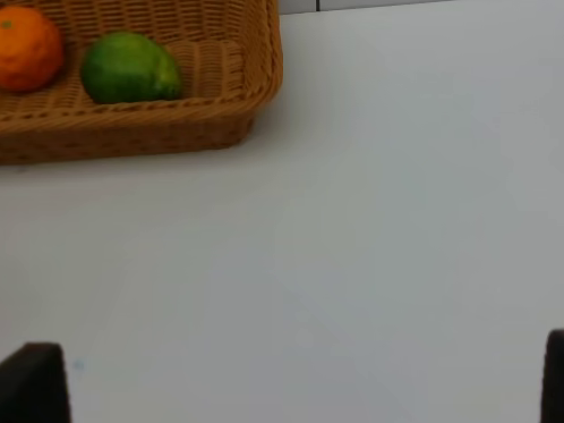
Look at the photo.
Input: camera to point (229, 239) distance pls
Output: 0.502 m.
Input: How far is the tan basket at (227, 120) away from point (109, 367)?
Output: Straight line: 0.202 m.
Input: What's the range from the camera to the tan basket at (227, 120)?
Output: About 0.529 m.
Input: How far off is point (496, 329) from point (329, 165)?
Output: Around 0.184 m, point to point.
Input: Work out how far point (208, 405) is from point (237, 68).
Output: approx 0.334 m
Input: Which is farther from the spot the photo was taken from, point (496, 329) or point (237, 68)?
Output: Point (237, 68) is the more distant one.
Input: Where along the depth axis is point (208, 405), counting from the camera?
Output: Roughly 0.415 m.
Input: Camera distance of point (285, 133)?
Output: It's about 0.578 m away.
